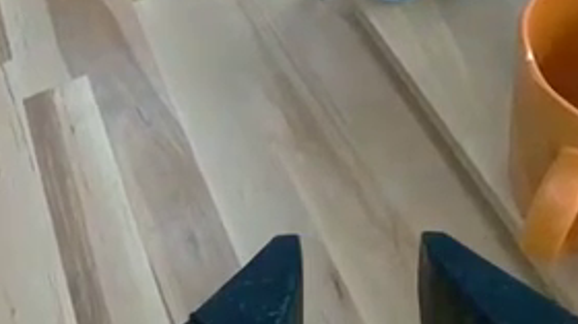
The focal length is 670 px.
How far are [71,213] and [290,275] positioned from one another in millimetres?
318

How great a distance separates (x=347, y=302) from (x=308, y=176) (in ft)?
0.249

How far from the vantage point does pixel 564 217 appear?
0.207m

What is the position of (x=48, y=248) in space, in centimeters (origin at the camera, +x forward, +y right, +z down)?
(37.1, -13.2, 4.8)

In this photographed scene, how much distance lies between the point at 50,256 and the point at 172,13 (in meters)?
0.184

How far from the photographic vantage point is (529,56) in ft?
0.712

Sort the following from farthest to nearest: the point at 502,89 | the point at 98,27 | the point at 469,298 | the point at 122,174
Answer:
1. the point at 98,27
2. the point at 122,174
3. the point at 502,89
4. the point at 469,298

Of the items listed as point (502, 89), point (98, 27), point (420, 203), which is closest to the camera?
point (502, 89)

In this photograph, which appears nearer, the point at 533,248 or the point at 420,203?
the point at 533,248

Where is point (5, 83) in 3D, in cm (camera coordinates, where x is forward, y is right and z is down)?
(44.2, -18.7, -5.2)

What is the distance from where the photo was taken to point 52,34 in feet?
1.515

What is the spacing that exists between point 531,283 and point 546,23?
0.445ft

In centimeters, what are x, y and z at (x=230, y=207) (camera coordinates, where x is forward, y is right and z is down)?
(36.8, -3.2, 2.5)

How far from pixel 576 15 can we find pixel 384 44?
12.3 cm

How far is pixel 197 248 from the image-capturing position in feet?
1.174

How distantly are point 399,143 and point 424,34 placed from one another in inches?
2.44

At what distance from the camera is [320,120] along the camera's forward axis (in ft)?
1.281

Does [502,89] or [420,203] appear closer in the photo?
[502,89]

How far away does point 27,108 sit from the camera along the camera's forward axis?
0.429 meters

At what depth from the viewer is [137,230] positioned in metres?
0.369

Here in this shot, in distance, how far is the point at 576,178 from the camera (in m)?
0.207

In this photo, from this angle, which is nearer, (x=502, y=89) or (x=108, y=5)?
(x=502, y=89)

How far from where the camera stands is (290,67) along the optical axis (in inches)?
16.38
